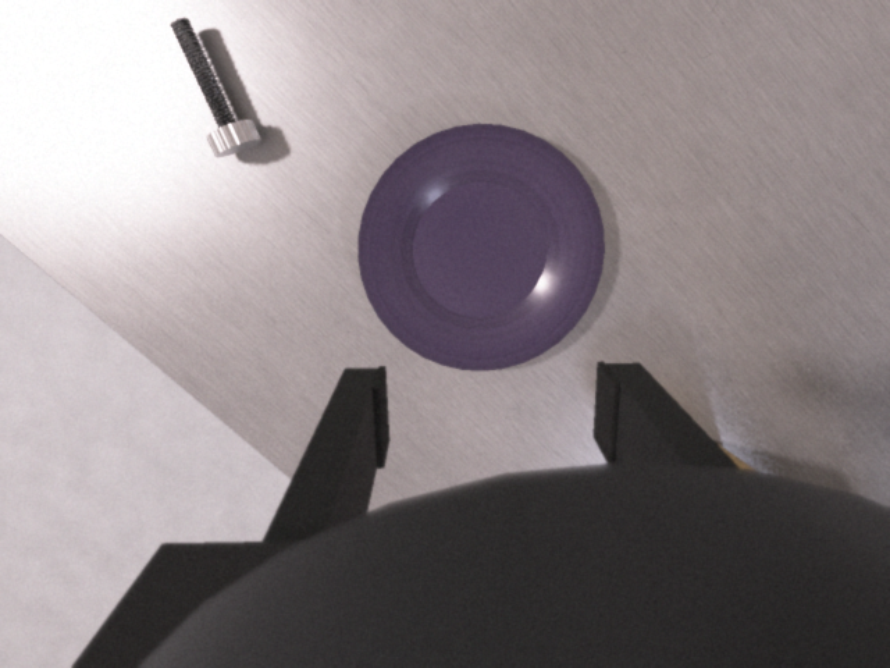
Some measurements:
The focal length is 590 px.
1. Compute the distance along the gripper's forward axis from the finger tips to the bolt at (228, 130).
22.6 cm
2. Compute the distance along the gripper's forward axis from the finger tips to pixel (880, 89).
24.7 cm
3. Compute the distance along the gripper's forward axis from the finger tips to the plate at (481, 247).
24.5 cm
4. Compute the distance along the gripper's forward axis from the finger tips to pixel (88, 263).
25.3 cm
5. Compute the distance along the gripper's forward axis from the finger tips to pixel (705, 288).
24.7 cm
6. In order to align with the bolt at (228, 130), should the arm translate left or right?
left
